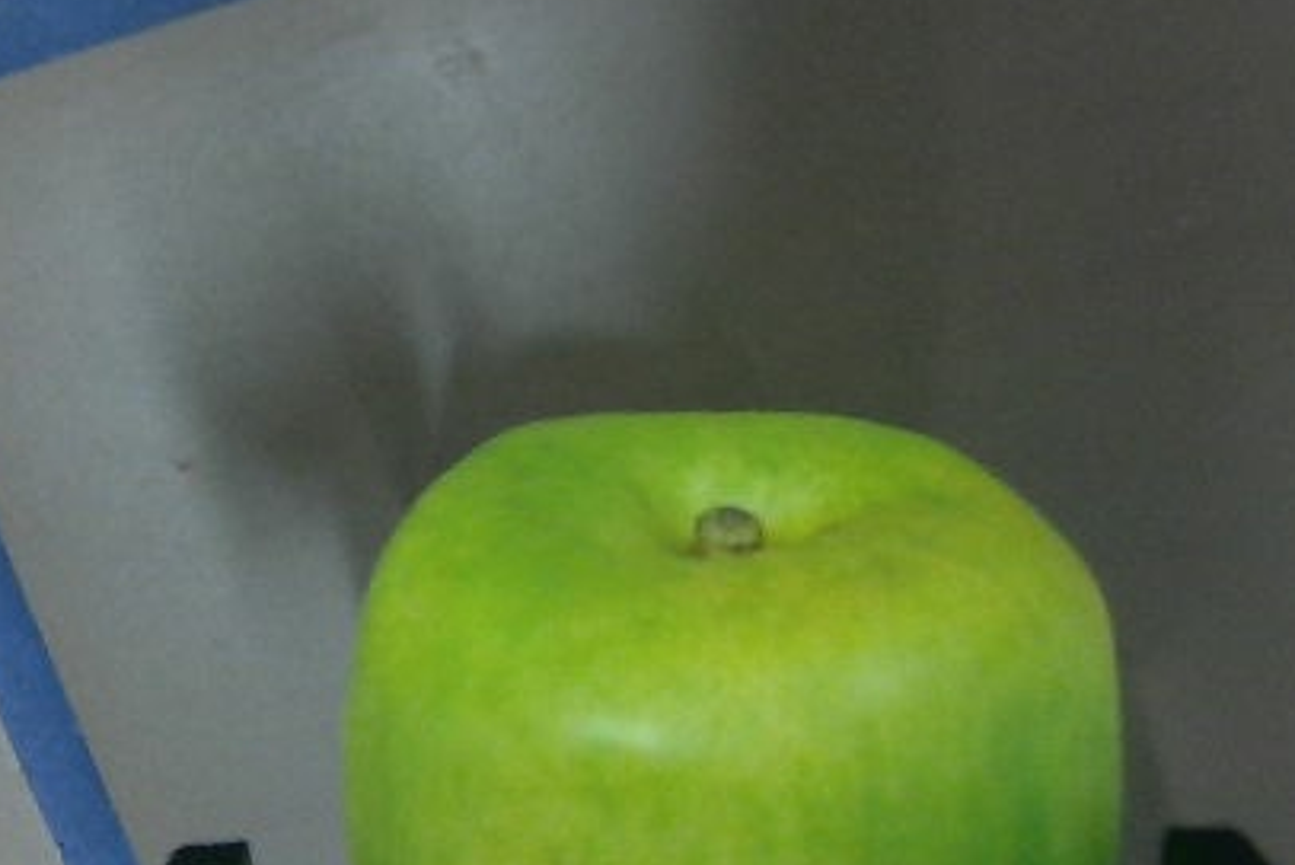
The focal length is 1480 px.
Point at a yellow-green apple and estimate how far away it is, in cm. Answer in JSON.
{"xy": [735, 748], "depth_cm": 12.3}
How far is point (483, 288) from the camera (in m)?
0.183
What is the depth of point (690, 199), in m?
0.180
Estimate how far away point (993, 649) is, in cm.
13.2
